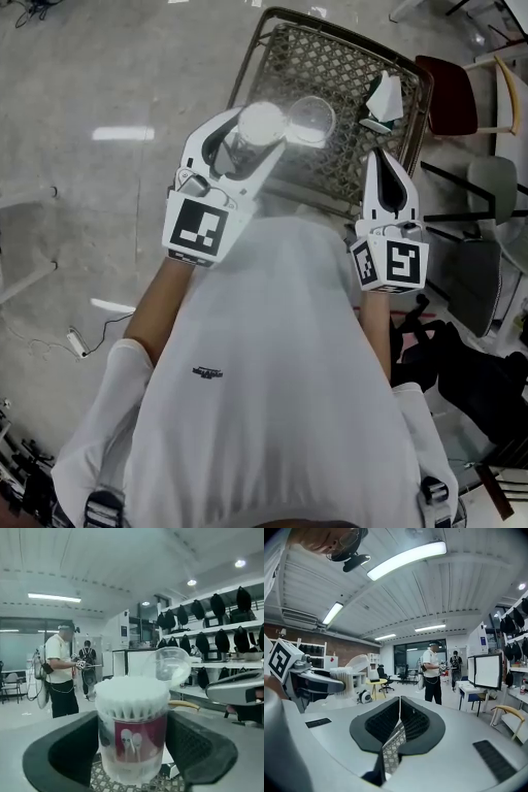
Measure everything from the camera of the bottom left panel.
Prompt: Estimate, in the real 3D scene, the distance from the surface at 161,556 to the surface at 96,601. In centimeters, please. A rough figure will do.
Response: Around 246 cm.

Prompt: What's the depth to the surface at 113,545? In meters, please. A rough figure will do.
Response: 1.53 m.

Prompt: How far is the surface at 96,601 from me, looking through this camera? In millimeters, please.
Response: 3632 mm, roughly.

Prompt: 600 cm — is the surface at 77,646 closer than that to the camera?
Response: yes

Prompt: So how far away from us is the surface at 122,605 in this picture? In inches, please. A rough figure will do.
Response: It's roughly 149 in from the lens.

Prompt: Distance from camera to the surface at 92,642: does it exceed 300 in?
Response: no

